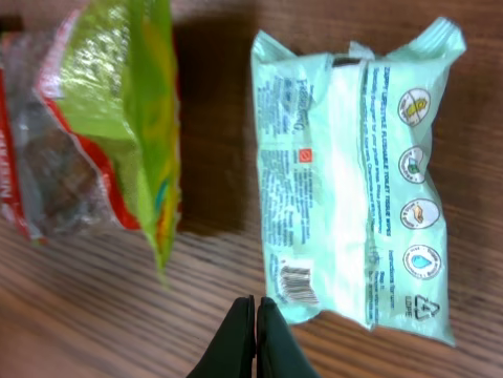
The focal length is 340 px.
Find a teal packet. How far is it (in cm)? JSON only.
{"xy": [354, 225], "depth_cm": 12.3}
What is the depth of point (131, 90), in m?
0.138
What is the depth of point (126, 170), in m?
0.181
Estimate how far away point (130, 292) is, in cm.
22.1
